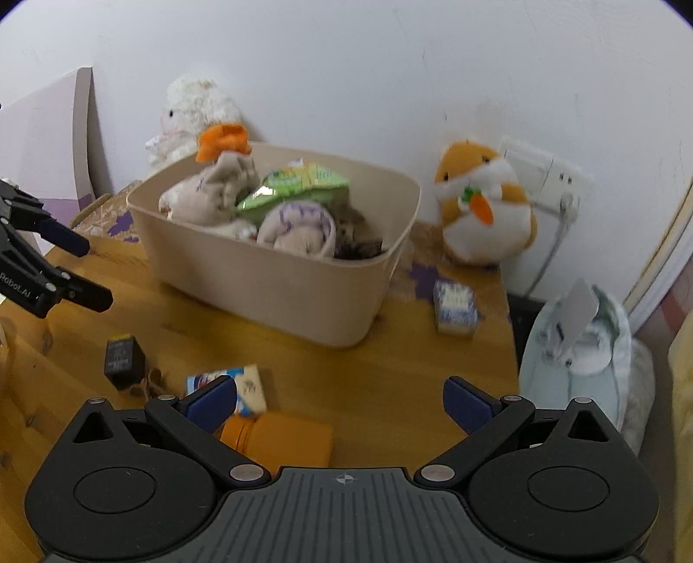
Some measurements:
Operator: How much more distant from the viewpoint is the small black packet at pixel (124, 357) than the orange rolled sock at pixel (286, 440)?
[A] 0.8 inches [B] 1.4 inches
Robot: B
Operator: How much more distant from the viewpoint is point (418, 262) than the small blue-white packet at pixel (455, 308)?
[A] 3.3 inches [B] 10.6 inches [C] 1.9 inches [D] 6.0 inches
Robot: A
Operator: How much more distant from the viewpoint is point (315, 85) than the beige bin at pixel (277, 282)?
[A] 1.2 inches [B] 0.5 inches [C] 5.4 inches [D] 2.5 inches
Robot: C
Operator: How much more distant from the viewpoint is the orange hamster plush at pixel (483, 208) than point (269, 543)?
[A] 6.5 inches [B] 13.0 inches
Robot: B
Operator: Estimate the camera's range to the blue snack packet at pixel (249, 388).
[A] 10.1 inches [B] 21.7 inches [C] 46.9 inches [D] 101.0 inches
Robot: A
Operator: In terms of depth, which comes first from the camera: point (254, 49) or point (162, 344)?
[A] point (162, 344) [B] point (254, 49)
Robot: A
Operator: Estimate the camera's range to point (162, 432).
[A] 2.8 inches [B] 6.0 inches [C] 1.3 inches [D] 0.6 inches
Robot: A
